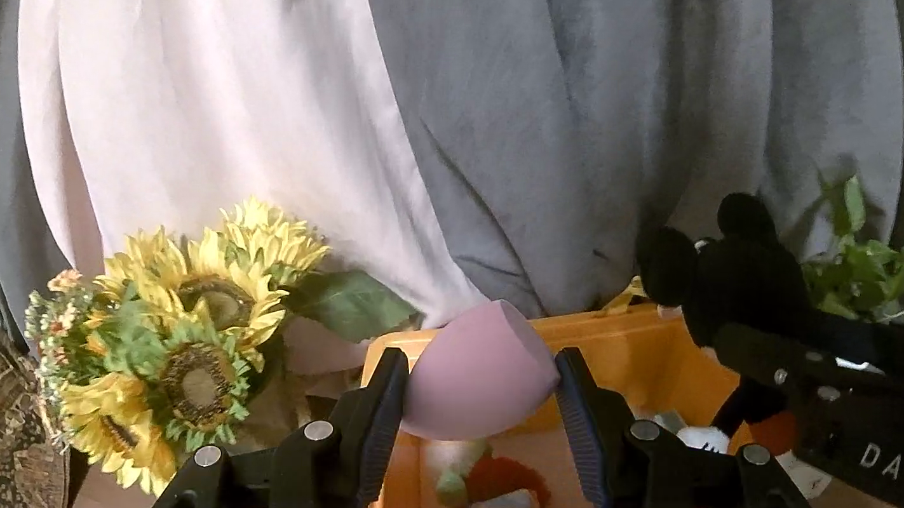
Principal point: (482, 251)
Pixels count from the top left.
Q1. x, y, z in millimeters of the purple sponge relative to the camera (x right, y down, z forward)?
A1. (-2, 34, 102)

